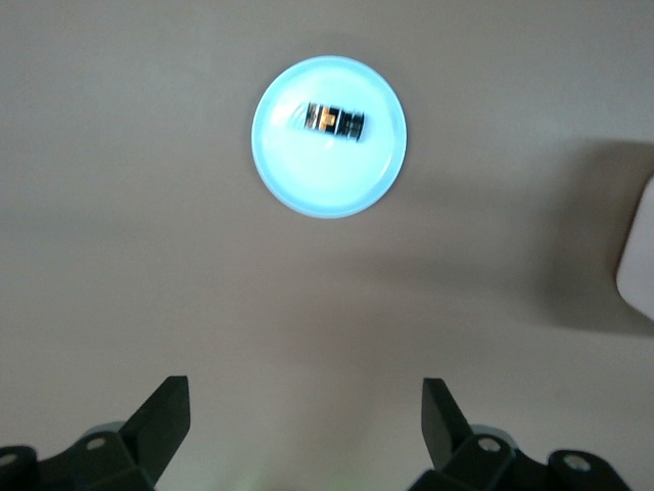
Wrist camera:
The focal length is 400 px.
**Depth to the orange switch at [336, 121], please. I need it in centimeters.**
45.3 cm

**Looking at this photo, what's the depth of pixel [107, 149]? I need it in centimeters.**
49.8 cm

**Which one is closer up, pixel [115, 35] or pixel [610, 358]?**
Pixel [115, 35]

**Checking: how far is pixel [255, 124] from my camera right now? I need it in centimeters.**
47.3 cm

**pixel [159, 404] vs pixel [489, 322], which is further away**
Pixel [489, 322]

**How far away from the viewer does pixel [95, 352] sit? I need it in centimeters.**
57.5 cm

